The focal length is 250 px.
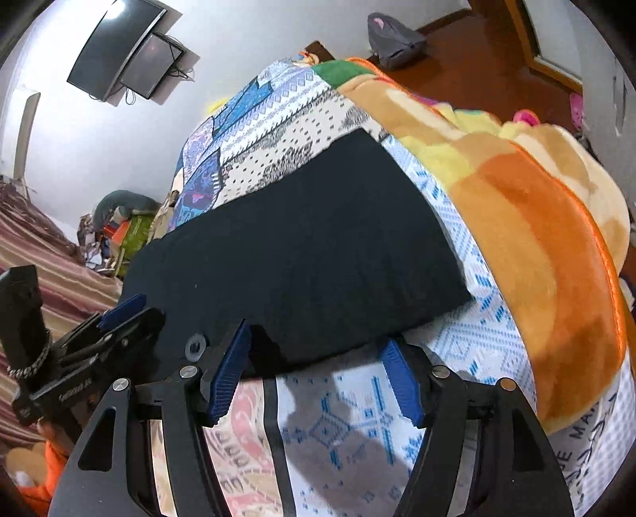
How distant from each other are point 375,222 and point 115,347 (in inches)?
7.33

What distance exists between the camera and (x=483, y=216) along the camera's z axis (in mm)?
97

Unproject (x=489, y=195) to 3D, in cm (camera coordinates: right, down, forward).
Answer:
(9.0, -3.5, 9.7)

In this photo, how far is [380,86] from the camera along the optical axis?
228 millimetres

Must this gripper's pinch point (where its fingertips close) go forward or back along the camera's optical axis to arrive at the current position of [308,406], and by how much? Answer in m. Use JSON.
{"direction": "back", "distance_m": 0.026}

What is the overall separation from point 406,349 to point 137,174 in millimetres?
2058

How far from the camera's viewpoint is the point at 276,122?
35.3 centimetres

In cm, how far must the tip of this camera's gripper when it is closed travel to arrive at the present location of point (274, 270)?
4.3

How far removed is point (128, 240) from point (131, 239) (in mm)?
27

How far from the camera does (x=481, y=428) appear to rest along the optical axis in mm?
53

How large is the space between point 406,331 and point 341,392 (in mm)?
40

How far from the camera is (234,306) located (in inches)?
5.73

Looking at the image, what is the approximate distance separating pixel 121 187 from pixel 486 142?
7.149 feet

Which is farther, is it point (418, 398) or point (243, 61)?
point (243, 61)

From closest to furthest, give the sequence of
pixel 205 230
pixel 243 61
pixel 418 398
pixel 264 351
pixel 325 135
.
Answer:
pixel 418 398 < pixel 264 351 < pixel 205 230 < pixel 325 135 < pixel 243 61

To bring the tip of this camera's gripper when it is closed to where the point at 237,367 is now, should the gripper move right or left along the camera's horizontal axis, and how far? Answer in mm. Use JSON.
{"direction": "left", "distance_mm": 32}

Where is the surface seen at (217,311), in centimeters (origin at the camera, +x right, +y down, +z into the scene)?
(-6.0, 3.1, 14.9)

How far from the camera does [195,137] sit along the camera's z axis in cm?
72.8

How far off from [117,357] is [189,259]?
109 millimetres

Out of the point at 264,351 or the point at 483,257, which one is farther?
the point at 264,351

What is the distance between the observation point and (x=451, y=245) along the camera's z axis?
0.10m

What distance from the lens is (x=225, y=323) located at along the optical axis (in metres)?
0.14

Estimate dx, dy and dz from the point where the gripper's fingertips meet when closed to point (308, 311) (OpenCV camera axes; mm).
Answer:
(-3, -13, -7)

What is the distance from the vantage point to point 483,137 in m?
0.11

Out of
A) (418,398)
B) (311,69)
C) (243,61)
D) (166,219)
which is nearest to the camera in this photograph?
(418,398)

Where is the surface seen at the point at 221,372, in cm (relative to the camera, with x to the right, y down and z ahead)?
(-3.2, 3.8, 7.7)

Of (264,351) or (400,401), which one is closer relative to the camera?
(400,401)
